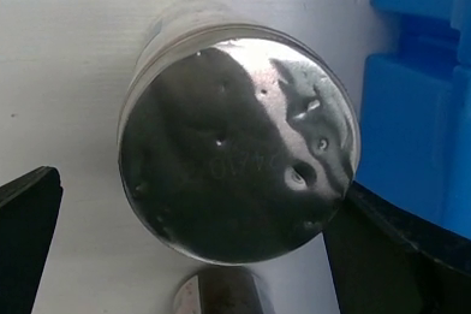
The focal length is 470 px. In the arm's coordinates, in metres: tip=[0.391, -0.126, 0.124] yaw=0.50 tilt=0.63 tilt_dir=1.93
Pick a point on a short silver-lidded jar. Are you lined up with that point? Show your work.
Short silver-lidded jar: pixel (240, 131)
Spot straight below the gripper: (186, 180)
Error right in the picture ≈ 0.009 m
Error up in the picture ≈ 0.026 m
Picture right, in the arm's axes = (cos(yaw), sin(yaw)) = (cos(0.50), sin(0.50)) = (0.878, 0.479)
Picture up, in the arm's axes = (-sin(yaw), cos(yaw)) = (-0.479, 0.878)
Move = error right × picture right + error up × picture up = 0.009 × (0.878, 0.479) + 0.026 × (-0.479, 0.878) = (-0.005, 0.027) m
New position = tip + move = (0.391, -0.126) + (-0.005, 0.027) = (0.386, -0.099) m
Distance to move = √((-0.005)² + 0.027²) = 0.027 m
Lined up (within 0.02 m)? 0.027 ≥ 0.02, so no
